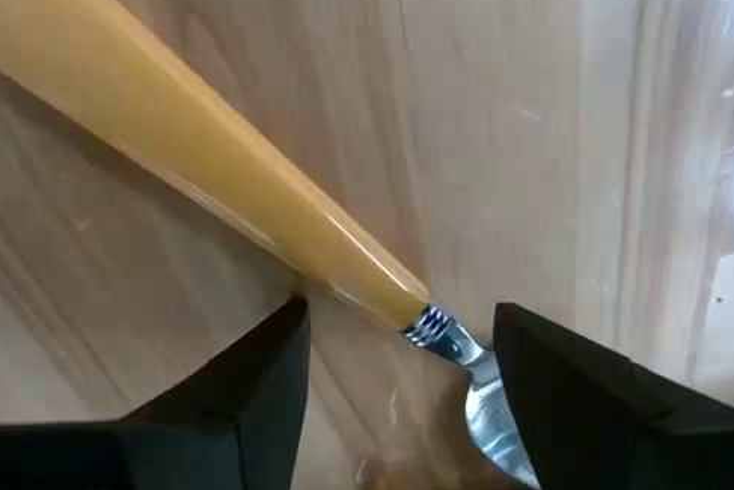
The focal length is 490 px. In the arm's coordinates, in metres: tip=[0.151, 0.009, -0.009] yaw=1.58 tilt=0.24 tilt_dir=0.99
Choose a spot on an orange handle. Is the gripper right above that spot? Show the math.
Orange handle: at (32, 15)
Where the gripper would land: (415, 317)
Gap right in the image ≈ -0.058 m
Gap up in the image ≈ 0.063 m
Image right, in the arm's axes = (cos(yaw), sin(yaw)) = (cos(1.58), sin(1.58)) = (-0.009, 1.000)
Image up, in the arm's axes = (-sin(yaw), cos(yaw)) = (-1.000, -0.009)
Move = gap right * image right + gap up * image up = -0.058 * (-0.009, 1.000) + 0.063 * (-1.000, -0.009) = (-0.062, -0.059) m
Goal = tip + move = (0.151, 0.009) + (-0.062, -0.059) = (0.089, -0.050) m
Distance to move = sqrt((-0.062)^2 + (-0.059)^2) = 0.086 m
Lined up (within 0.02 m)? 0.086 >= 0.02, so no
